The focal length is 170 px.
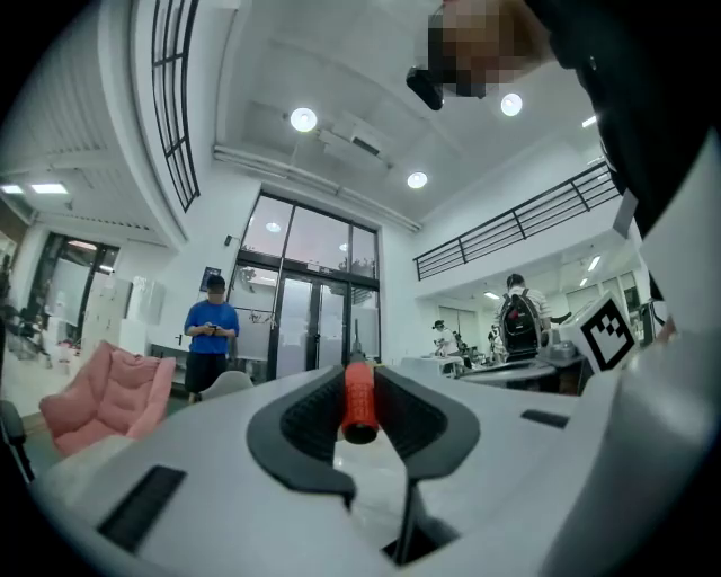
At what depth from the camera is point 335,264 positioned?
13.816ft

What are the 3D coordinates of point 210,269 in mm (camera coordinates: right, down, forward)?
(-2550, -310, 2410)

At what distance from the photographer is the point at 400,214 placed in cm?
508.1

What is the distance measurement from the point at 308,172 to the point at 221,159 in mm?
2010

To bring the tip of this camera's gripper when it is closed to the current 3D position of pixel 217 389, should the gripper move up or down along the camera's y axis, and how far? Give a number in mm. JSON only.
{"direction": "down", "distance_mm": 759}

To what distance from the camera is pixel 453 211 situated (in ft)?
14.863

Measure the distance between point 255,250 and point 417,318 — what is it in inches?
179.10

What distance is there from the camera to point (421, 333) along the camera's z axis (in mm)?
4846

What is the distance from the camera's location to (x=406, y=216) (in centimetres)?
553.0

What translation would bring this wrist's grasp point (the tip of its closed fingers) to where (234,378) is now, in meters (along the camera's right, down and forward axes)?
(-1.041, 0.706, 1.049)

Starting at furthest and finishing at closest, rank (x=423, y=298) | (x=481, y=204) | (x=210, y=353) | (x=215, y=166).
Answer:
(x=423, y=298)
(x=481, y=204)
(x=215, y=166)
(x=210, y=353)

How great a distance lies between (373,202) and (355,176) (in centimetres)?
89.2

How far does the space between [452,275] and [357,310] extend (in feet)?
8.959

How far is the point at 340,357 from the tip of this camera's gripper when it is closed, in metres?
3.934

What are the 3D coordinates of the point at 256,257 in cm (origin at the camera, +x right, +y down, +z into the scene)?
(-203.5, -60.8, 311.4)

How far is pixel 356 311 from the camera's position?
4206 millimetres

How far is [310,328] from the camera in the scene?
350.5cm

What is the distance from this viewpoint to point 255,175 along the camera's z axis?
320.4 cm

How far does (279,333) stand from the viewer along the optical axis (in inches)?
123.39

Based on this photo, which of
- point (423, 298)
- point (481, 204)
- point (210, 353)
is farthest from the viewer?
point (423, 298)

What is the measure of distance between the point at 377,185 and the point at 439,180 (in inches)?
70.71

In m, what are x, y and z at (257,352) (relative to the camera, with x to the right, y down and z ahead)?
(-1.855, 1.190, 2.792)

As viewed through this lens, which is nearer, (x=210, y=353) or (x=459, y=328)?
(x=210, y=353)

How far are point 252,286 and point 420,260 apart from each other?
475.9 centimetres

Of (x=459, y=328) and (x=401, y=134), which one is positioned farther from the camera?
(x=459, y=328)

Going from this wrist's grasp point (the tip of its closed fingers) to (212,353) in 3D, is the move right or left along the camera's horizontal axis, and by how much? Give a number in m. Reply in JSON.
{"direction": "left", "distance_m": 1.405}

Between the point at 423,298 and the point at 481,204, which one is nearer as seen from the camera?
the point at 481,204
